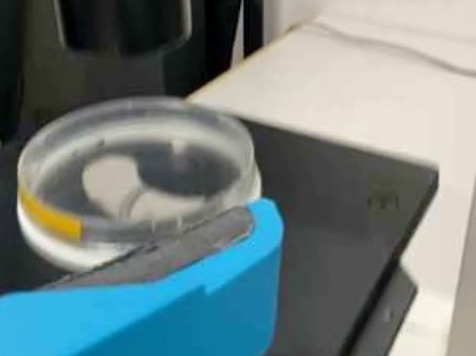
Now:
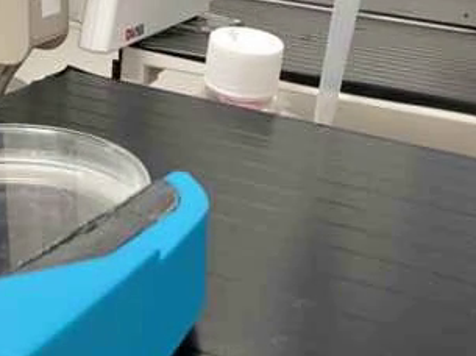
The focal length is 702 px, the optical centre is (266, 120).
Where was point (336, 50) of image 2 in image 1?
out of view
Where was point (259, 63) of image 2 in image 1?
out of view
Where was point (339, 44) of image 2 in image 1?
out of view
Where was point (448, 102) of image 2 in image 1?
out of view
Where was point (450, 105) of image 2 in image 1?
out of view
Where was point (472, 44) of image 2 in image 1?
out of view
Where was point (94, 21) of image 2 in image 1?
out of view
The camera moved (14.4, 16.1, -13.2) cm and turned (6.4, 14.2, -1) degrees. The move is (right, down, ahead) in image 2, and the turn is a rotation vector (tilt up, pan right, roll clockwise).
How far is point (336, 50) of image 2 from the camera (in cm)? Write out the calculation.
Same point in image 1: out of view, so can't triangulate
Estimated depth ≈ 37.4 cm
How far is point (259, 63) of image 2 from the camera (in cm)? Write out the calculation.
Same point in image 1: out of view, so can't triangulate
Estimated depth ≈ 35.1 cm
